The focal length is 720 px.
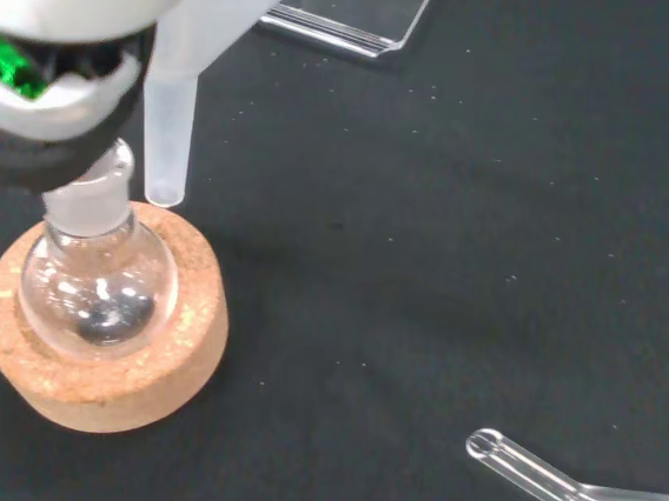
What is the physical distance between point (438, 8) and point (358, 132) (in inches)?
3.83

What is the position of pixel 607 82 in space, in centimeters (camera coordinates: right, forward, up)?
(13.3, 35.5, 8.2)

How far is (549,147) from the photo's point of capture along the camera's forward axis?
0.331 metres

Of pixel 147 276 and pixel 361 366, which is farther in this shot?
pixel 361 366

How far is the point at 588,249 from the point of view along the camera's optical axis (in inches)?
11.87

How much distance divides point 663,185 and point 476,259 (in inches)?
3.81

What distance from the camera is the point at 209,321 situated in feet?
0.793

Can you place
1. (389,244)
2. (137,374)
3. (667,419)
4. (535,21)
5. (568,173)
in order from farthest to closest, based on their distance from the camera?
(535,21) > (568,173) > (389,244) > (667,419) > (137,374)

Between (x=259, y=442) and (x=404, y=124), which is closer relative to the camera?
(x=259, y=442)

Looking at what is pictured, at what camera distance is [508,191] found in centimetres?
31.6

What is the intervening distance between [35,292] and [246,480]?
9.3cm

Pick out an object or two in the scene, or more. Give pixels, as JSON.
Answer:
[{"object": "stem", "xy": [170, 134]}]

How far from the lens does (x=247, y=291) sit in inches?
11.12

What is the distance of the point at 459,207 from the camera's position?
31.0 centimetres

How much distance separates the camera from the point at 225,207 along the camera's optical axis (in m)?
0.303

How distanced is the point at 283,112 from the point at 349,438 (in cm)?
15.7

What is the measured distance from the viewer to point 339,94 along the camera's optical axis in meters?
0.343

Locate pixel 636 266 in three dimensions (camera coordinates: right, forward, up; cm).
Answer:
(12.4, 29.8, -0.7)
